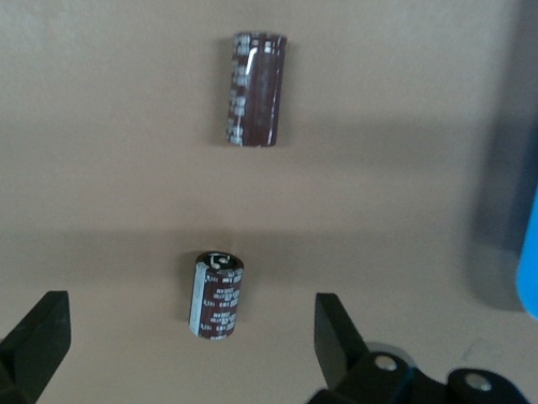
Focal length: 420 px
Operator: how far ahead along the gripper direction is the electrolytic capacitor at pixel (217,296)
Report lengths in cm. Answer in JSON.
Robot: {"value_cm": 8.2}
